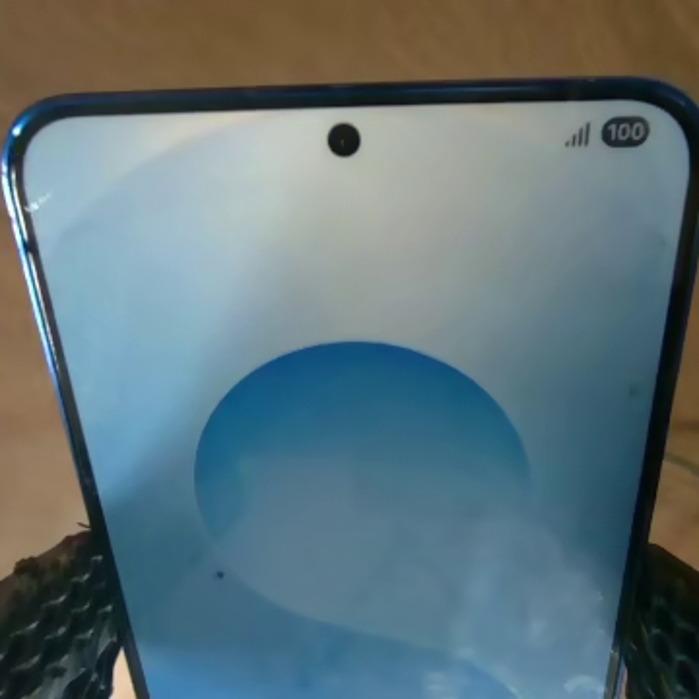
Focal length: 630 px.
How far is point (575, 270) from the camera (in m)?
0.069
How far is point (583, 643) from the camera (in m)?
0.089
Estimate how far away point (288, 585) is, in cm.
8.8
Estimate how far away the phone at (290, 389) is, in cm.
7.7
